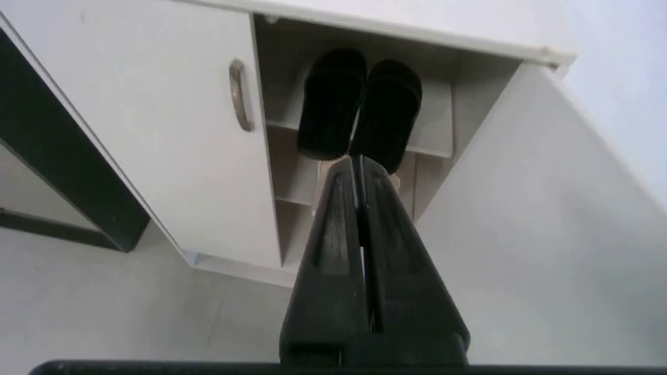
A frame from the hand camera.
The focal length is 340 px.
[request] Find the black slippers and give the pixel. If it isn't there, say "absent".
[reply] (x=359, y=99)
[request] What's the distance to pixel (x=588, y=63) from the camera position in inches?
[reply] 20.7 inches.
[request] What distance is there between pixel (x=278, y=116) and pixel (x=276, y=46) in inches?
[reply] About 5.6 inches apart.
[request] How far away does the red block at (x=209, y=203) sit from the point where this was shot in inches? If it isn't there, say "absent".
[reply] absent
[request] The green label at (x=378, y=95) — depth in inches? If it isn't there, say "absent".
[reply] absent
